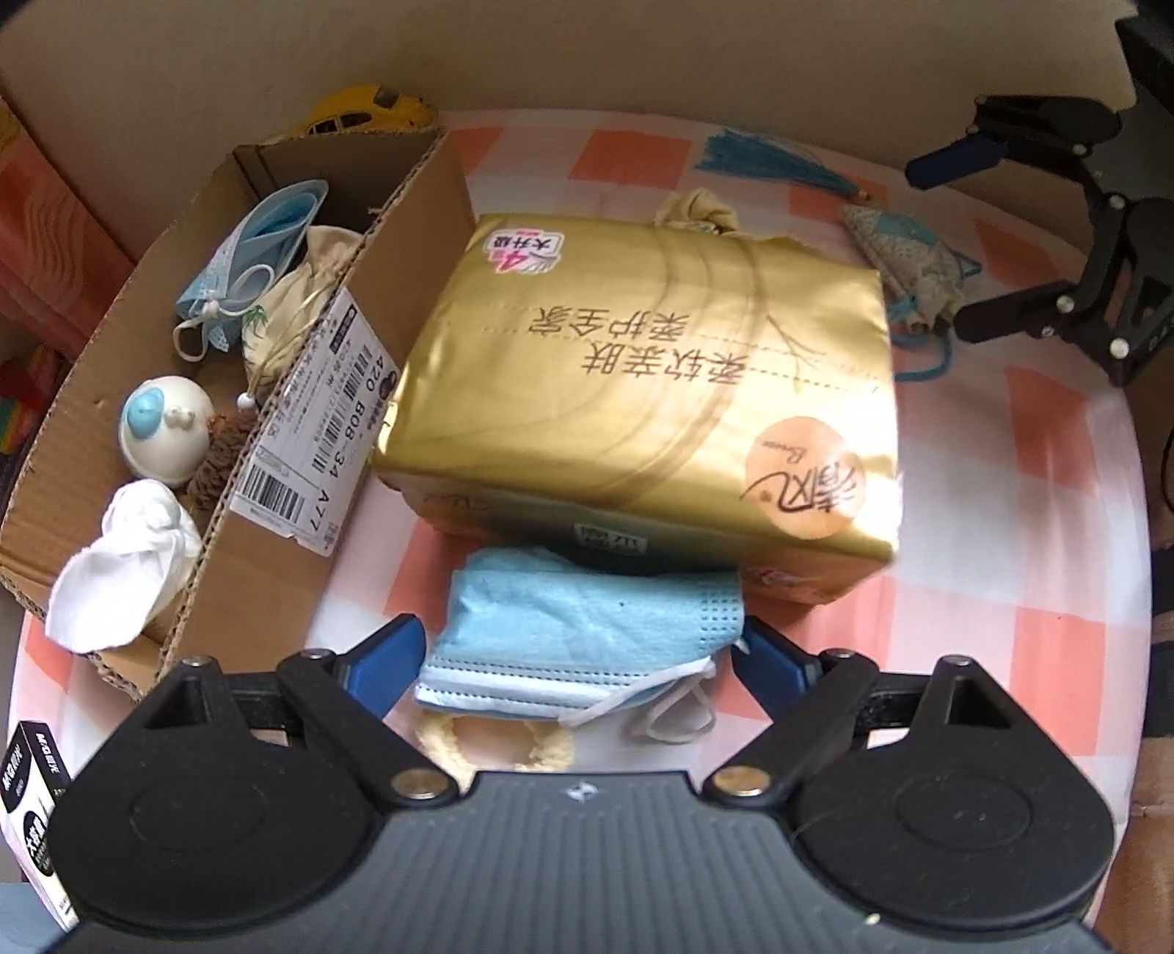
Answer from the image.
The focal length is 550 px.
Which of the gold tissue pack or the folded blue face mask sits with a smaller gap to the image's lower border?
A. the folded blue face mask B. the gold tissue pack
A. the folded blue face mask
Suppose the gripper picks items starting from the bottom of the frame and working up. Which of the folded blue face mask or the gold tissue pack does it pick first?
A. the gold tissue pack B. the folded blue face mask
B. the folded blue face mask
